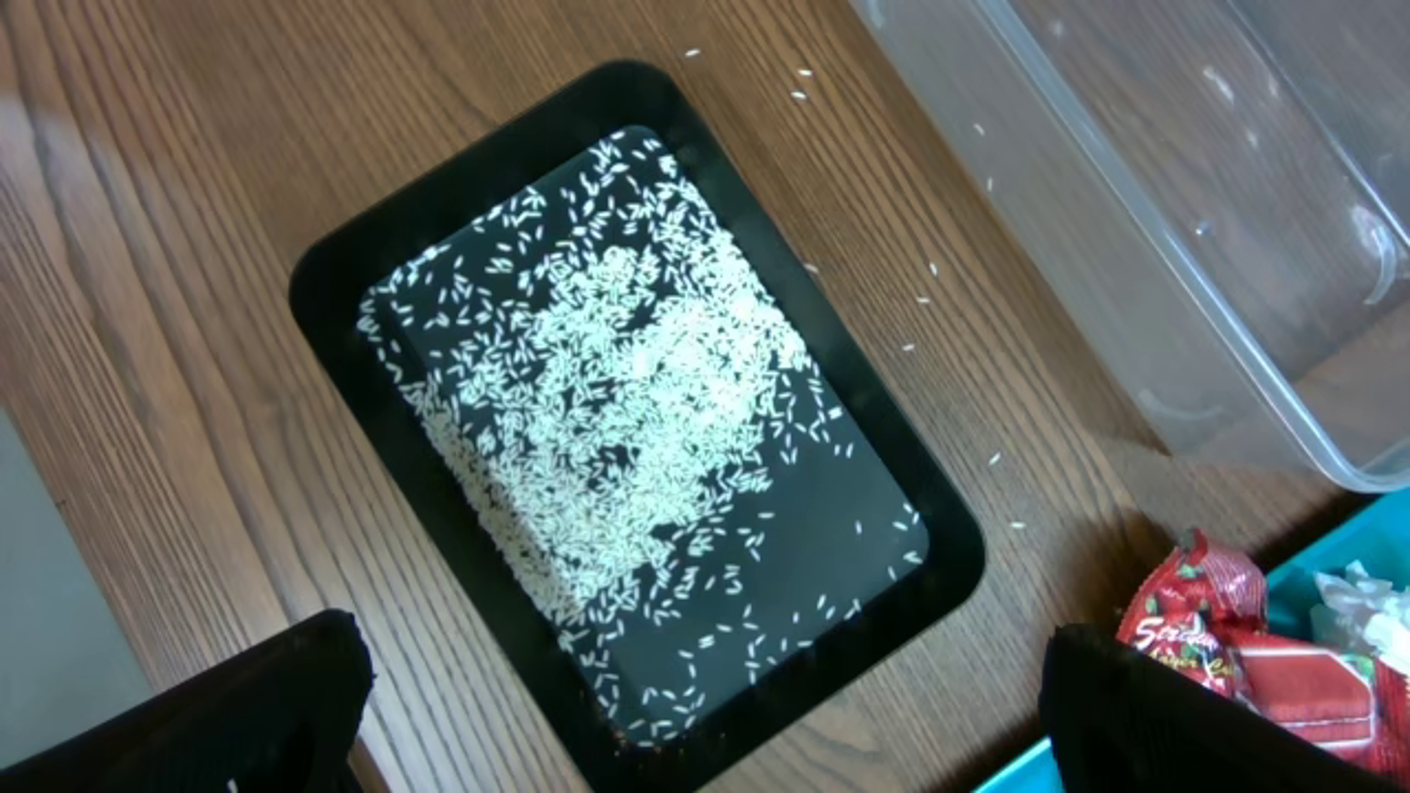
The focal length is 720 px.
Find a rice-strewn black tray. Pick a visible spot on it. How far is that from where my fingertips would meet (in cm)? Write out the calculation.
Where the fingertips would meet: pixel (700, 651), depth ≈ 9.5 cm
Rice-strewn black tray: pixel (677, 681), depth ≈ 31.6 cm
Forward = object depth − fingertip depth = 31.6 − 9.5 = 22.1 cm
Right of the fingertips ≈ -1.2 cm
Down from the fingertips ≈ 9.2 cm
Straight-line distance = √(forward² + right² + down²) = √(22.1² + (-1.2)² + 9.2²) = 24.0 cm
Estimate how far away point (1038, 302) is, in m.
0.34
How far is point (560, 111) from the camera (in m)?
0.31
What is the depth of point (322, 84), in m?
0.34
